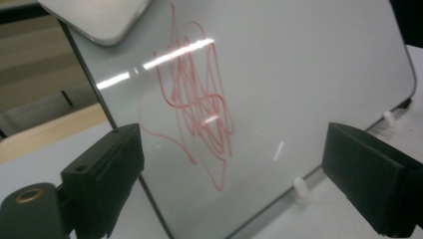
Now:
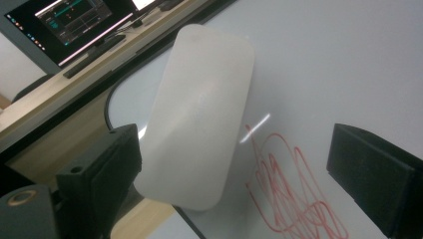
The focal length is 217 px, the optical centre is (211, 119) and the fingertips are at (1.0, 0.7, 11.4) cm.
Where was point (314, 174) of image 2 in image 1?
[221, 72]
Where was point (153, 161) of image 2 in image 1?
out of view
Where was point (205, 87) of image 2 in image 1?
out of view
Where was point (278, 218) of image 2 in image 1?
[176, 94]
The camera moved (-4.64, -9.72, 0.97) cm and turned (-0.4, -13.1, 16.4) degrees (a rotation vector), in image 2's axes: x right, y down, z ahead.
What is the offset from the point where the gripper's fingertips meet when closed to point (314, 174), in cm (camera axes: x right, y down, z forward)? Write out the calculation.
In image 1: (221, 72)
Lens distortion: small
Without the rotation = (221, 72) rotated by (0.4, 13.1, -16.4) degrees = (257, 61)
Disparity in y = 61 - 174 = -113 px
Pixels from centre = 61 - 119 = -58 px
Depth = (focal length * move down - pixels from centre * move ahead) / disparity = (217 * (-9.72) - (-58) * 0.97) / (-113) = (-2109.24 - (-56.26)) / (-113) = -2052.98 / (-113) = 18.2 cm
Right of the camera = (x - centre x) * depth / focal length = (314 - 211) * 18.2 / 217 = 8.6 cm
Down from the camera = (y - centre y) * depth / focal length = (174 - 119) * 18.2 / 217 = 4.6 cm
Offset = (right, down, depth) - fingertips = (8.6, 4.6, 18.2) - (1.0, 0.7, 11.4) = (7.6, 3.9, 6.8) cm
Would closing now pinch that exact spot? no
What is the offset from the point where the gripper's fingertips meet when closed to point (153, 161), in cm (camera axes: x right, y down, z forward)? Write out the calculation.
In image 1: out of view, so can't triangulate
Depth: about 16.7 cm
Right of the camera = (x - centre x) * depth / focal length = (153 - 211) * 16.7 / 217 = -4.5 cm
Down from the camera = (y - centre y) * depth / focal length = (161 - 119) * 16.7 / 217 = 3.2 cm
Offset = (right, down, depth) - fingertips = (-4.5, 3.2, 16.7) - (1.0, 0.7, 11.4) = (-5.5, 2.5, 5.3) cm
Would closing now pinch that exact spot? no
